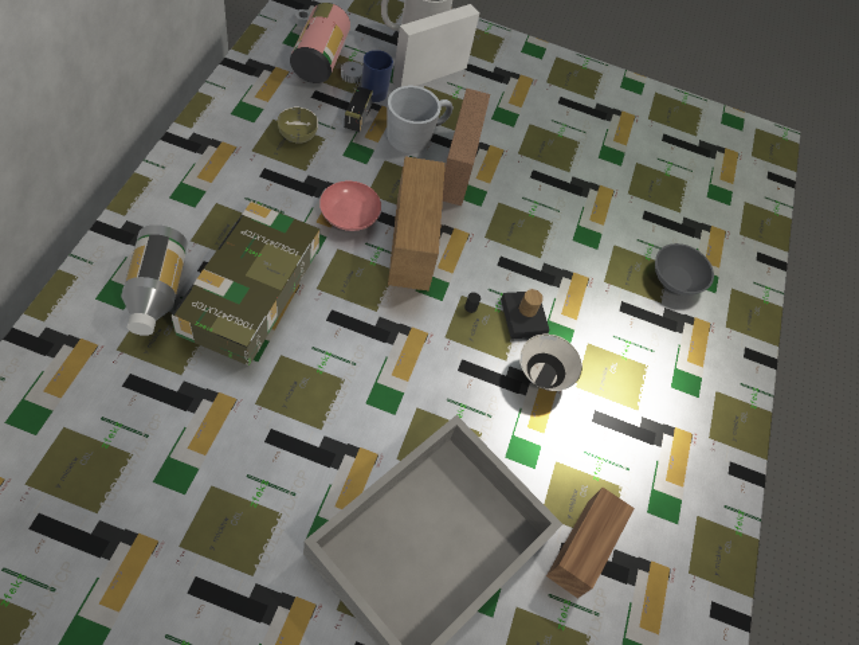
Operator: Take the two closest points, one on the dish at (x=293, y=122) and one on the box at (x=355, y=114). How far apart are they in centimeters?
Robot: 4.1
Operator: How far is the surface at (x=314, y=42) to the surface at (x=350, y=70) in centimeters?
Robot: 7.9
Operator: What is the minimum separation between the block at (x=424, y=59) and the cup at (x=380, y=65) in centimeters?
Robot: 1.7
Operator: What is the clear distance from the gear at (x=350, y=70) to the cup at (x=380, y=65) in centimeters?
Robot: 1.0
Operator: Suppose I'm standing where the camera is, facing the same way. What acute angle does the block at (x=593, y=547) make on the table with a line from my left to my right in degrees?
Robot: 56
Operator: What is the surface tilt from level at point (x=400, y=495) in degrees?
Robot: 1
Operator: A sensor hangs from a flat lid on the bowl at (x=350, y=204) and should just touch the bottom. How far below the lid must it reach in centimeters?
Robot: 1.9
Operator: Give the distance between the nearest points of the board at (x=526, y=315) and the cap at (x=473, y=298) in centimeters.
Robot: 3.6
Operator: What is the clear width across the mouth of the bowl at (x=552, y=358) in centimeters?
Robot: 7.9
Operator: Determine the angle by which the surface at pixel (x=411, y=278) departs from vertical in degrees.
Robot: 0
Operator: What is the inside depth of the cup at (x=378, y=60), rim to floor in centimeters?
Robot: 5.8
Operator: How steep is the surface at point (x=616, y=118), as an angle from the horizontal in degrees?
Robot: 0
